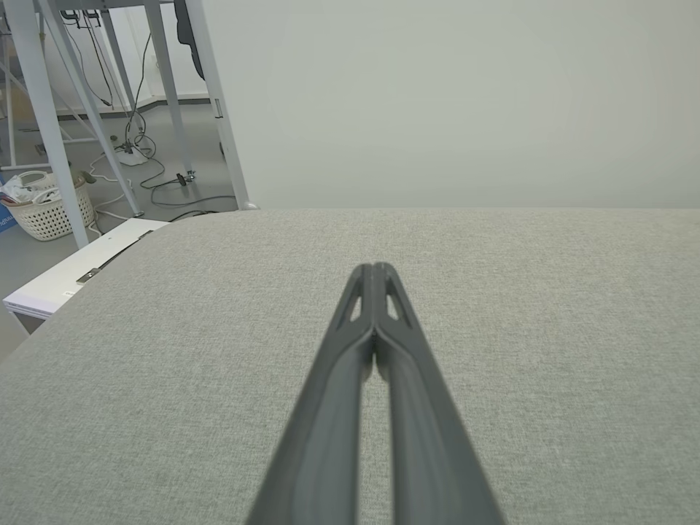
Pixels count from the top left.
Q: Say the depth of the surface at <214, 425>. (in inches) No need to be exact.
A: approx. 9 inches
Q: Let me know whether the surface at <71, 224> is farther from the camera than 20 inches. Answer yes or no.
A: yes
Q: Quick check: how far is the surface at <414, 285> from the surface at <333, 71>? (in inches) No need to be exact.
A: approx. 17 inches
